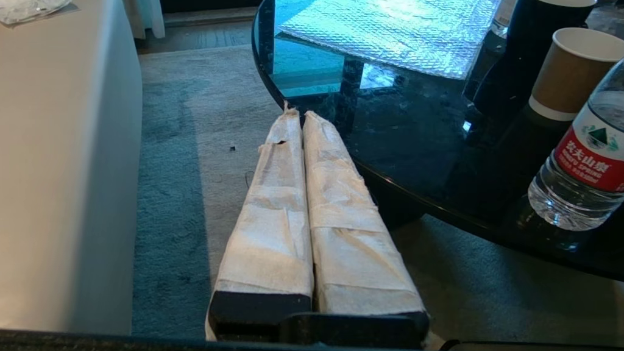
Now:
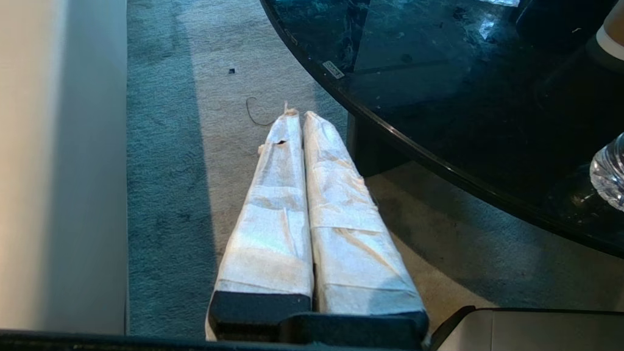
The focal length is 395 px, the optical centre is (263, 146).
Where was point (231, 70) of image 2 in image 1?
[232, 148]
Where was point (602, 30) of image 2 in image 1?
[532, 97]
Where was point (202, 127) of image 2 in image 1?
[204, 196]
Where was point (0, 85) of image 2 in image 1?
[47, 133]
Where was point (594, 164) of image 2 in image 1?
[530, 192]
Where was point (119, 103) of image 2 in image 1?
[134, 165]
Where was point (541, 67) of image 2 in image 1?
[487, 123]
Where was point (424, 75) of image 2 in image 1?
[393, 128]
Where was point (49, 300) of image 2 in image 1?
[75, 305]
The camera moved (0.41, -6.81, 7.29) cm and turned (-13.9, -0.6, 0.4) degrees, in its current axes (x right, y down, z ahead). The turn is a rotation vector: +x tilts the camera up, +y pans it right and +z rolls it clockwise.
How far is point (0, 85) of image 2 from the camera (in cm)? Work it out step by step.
Match in image 1: (47, 133)
Lens distortion: small
Corrected for the turn = (47, 133) rotated by (13.9, 0.6, -0.4) degrees = (44, 36)
Shift in y = 36 - 85 = -49 px
Pixels from centre = 36 - 146 = -110 px
Depth = (focal length × move down - pixels from centre × move ahead) / shift = (395 × (-6.81) - (-110) × 7.29) / (-49) = (-2689.95 - (-801.9)) / (-49) = -1888.05 / (-49) = 38.5 cm
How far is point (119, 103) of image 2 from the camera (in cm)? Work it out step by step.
Match in image 1: (134, 165)
Lens distortion: small
Corrected for the turn = (134, 165) rotated by (13.9, 0.6, -0.4) degrees = (136, 69)
Shift in y = 69 - 103 = -34 px
Pixels from centre = 69 - 146 = -77 px
Depth = (focal length × move down - pixels from centre × move ahead) / shift = (395 × (-6.81) - (-77) × 7.29) / (-34) = (-2689.95 - (-561.33)) / (-34) = -2128.62 / (-34) = 62.6 cm
